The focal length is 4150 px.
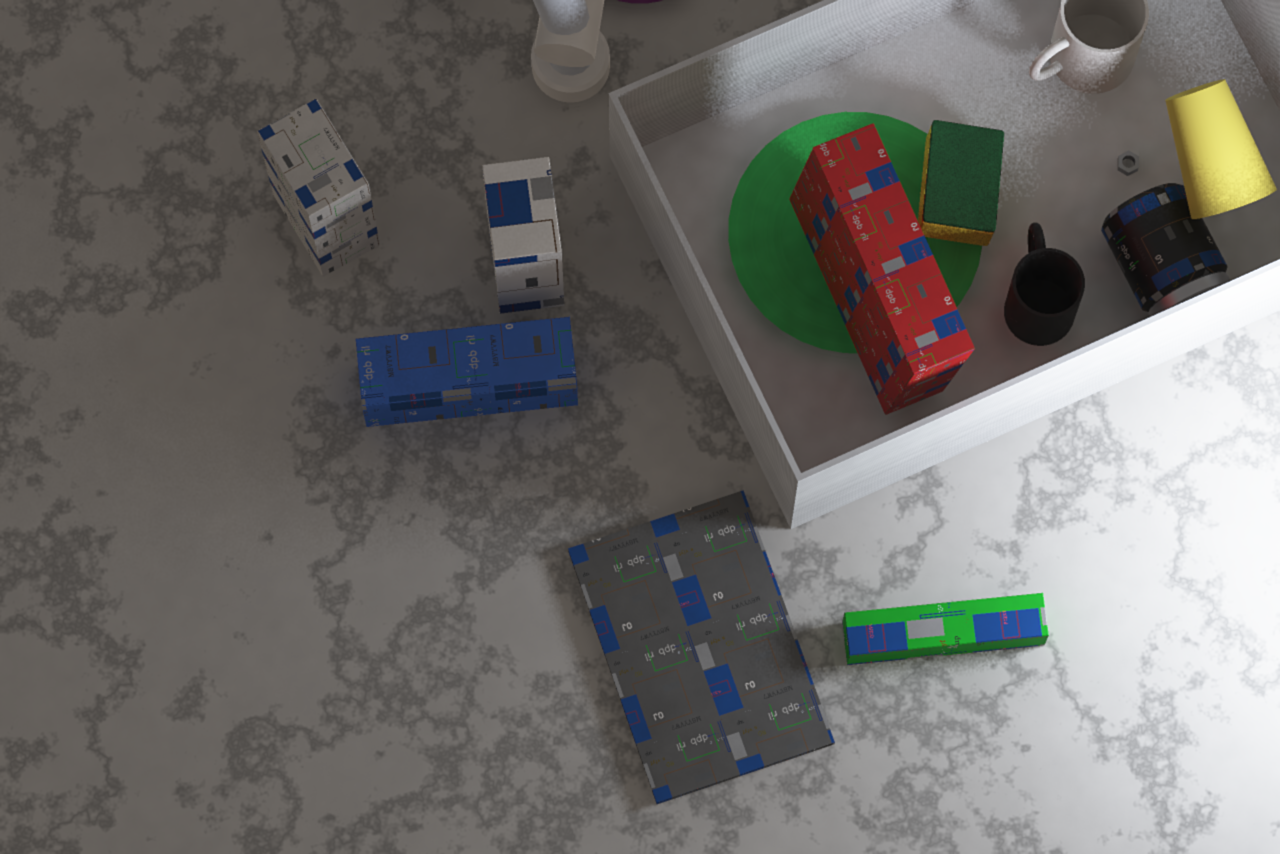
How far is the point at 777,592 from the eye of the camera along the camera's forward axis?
3.795 meters

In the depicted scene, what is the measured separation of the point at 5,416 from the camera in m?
3.850

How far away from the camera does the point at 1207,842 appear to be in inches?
147.39

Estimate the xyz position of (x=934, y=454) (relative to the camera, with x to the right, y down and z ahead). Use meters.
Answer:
(0.269, 0.025, 3.799)

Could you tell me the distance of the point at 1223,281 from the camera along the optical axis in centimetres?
380.7

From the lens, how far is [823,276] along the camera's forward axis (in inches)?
151.82

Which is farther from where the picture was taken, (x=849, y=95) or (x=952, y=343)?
(x=849, y=95)

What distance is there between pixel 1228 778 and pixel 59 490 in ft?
3.613

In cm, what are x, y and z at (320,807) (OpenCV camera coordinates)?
(-28.8, 34.4, 375.1)

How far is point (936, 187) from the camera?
384.4cm

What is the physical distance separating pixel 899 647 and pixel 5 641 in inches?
32.06

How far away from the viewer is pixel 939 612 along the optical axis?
12.328 feet

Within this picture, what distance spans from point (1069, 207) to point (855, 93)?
0.230 meters

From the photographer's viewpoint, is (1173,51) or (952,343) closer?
(952,343)

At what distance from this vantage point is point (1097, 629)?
379.7cm

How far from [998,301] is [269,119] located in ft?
2.325
